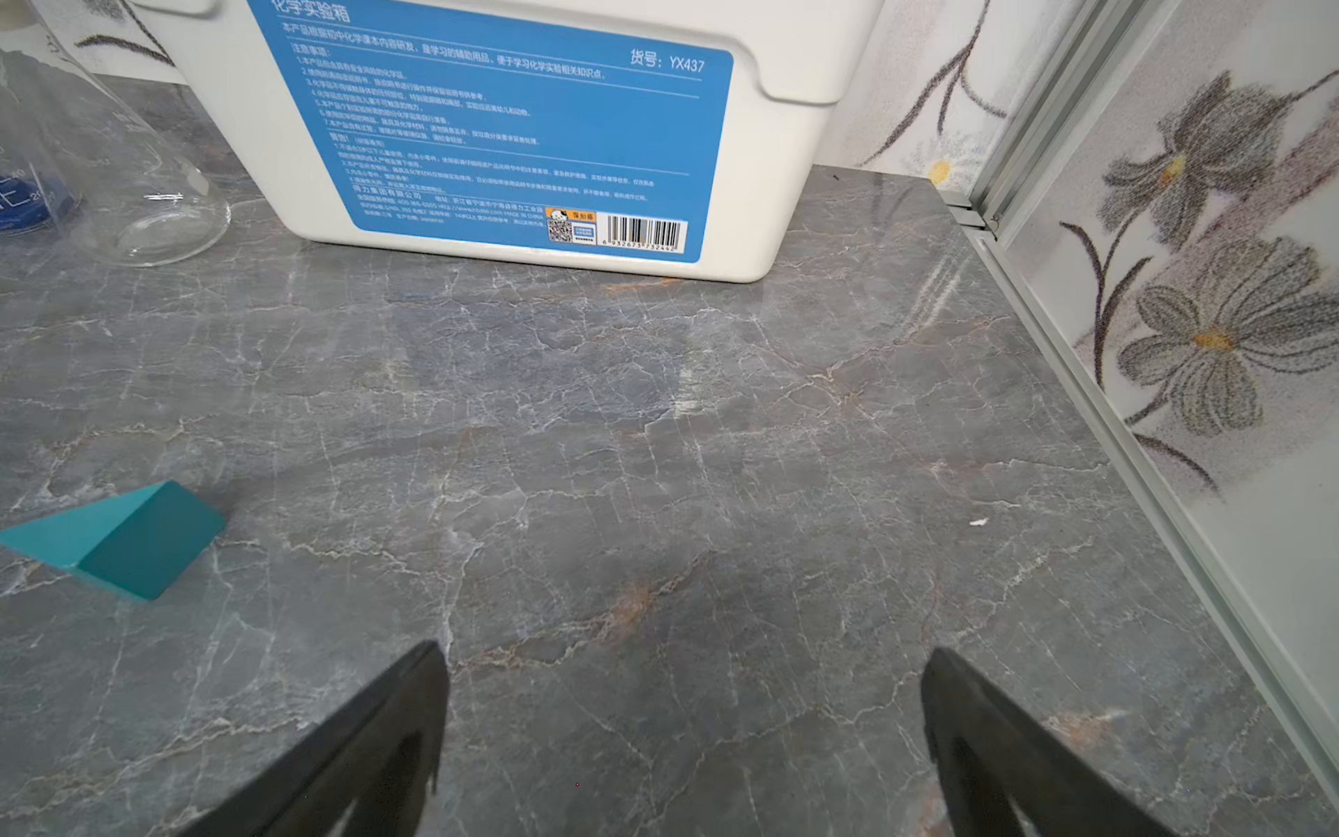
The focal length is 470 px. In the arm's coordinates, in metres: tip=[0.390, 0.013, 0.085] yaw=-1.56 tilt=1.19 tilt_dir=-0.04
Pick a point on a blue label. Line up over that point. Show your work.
Blue label: pixel (495, 129)
Where the gripper would land: (655, 738)
Gap right in the image ~ -0.084 m
Gap up in the image ~ 0.198 m
Image right, in the arm's axes = (cos(yaw), sin(yaw)) = (cos(-1.56), sin(-1.56)) = (0.011, -1.000)
Image up, in the arm's axes = (-sin(yaw), cos(yaw)) = (1.000, 0.011)
Move = gap right * image right + gap up * image up = -0.084 * (0.011, -1.000) + 0.198 * (1.000, 0.011) = (0.197, 0.086) m
Target = tip + move = (0.390, 0.013) + (0.197, 0.086) = (0.587, 0.099) m
Length of the move = sqrt(0.197**2 + 0.086**2) = 0.215 m
Lined up before moving (within 0.02 m)? 0.215 >= 0.02, so no
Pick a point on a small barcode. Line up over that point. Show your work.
Small barcode: pixel (648, 234)
Where the gripper would land: (655, 738)
Gap right in the image ~ -0.013 m
Gap up in the image ~ 0.205 m
Image right, in the arm's axes = (cos(yaw), sin(yaw)) = (cos(-1.56), sin(-1.56)) = (0.011, -1.000)
Image up, in the arm's axes = (-sin(yaw), cos(yaw)) = (1.000, 0.011)
Move = gap right * image right + gap up * image up = -0.013 * (0.011, -1.000) + 0.205 * (1.000, 0.011) = (0.205, 0.015) m
Target = tip + move = (0.390, 0.013) + (0.205, 0.015) = (0.595, 0.028) m
Length of the move = sqrt(0.205**2 + 0.015**2) = 0.206 m
Lined up before moving (within 0.02 m)? 0.206 >= 0.02, so no
